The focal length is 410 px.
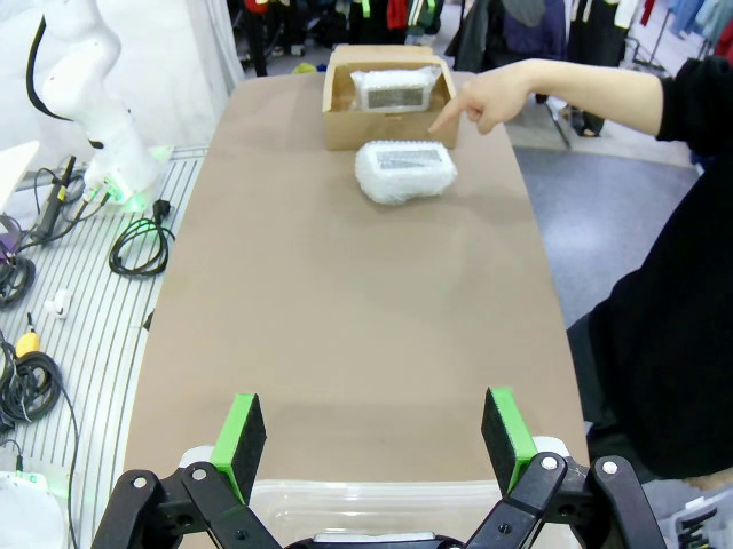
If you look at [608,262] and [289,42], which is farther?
[289,42]

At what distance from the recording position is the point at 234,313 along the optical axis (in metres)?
0.567

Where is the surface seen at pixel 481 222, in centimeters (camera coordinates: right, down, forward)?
(18.2, -9.6, 64.6)

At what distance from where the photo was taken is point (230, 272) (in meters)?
0.605

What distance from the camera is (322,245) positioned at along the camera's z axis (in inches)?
24.77

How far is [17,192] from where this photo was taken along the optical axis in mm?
1065

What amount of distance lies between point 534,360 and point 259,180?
54.0 centimetres

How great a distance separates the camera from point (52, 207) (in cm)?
84.2

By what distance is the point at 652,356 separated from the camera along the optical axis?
1.647 feet

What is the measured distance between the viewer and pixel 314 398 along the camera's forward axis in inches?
19.67

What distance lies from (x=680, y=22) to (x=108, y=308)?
12.446ft

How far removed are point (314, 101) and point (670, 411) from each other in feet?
2.892

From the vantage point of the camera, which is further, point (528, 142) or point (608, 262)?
point (528, 142)

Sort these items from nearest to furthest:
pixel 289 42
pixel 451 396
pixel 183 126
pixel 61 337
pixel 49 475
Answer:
pixel 451 396 → pixel 49 475 → pixel 61 337 → pixel 183 126 → pixel 289 42

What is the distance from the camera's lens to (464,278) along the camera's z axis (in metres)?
0.590

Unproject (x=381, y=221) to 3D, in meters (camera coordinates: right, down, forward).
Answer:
(0.023, -0.096, 0.651)

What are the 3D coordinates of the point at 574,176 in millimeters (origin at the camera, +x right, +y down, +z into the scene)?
(1126, -577, 2035)

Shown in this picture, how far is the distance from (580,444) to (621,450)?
0.889 ft

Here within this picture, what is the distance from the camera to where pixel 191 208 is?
0.681 meters

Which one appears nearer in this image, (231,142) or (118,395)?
(118,395)

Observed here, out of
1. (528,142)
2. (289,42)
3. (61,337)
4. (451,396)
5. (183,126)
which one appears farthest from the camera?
(289,42)

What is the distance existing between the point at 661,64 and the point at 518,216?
12.561 ft

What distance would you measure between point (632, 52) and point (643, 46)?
0.219 m
